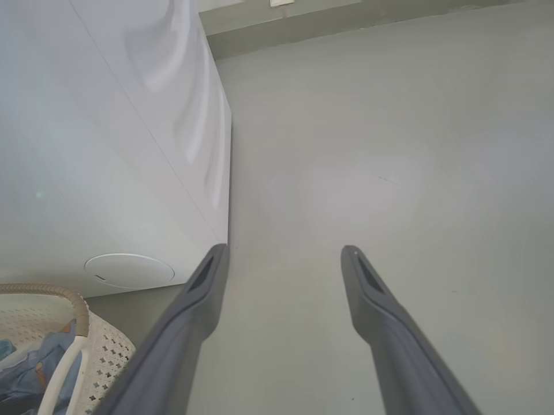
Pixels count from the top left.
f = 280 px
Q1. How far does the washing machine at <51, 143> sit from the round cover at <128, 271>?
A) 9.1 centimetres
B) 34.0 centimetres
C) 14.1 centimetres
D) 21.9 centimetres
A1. D

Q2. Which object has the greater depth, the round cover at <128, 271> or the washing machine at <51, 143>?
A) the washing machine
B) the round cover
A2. B

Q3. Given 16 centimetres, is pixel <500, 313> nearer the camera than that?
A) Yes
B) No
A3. B

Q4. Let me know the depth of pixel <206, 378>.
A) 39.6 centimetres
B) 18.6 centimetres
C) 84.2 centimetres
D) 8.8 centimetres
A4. A

